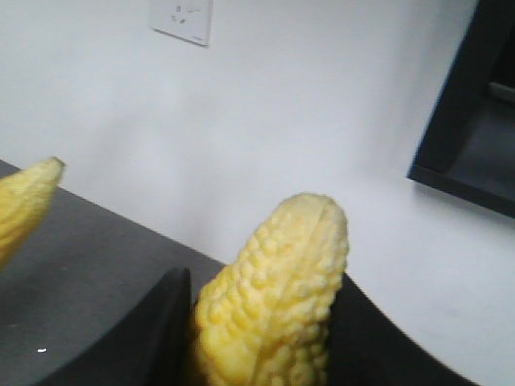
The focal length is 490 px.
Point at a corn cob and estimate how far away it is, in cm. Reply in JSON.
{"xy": [257, 355], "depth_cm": 9.8}
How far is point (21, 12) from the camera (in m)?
0.763
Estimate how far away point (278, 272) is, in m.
0.103
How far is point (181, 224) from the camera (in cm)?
83.0
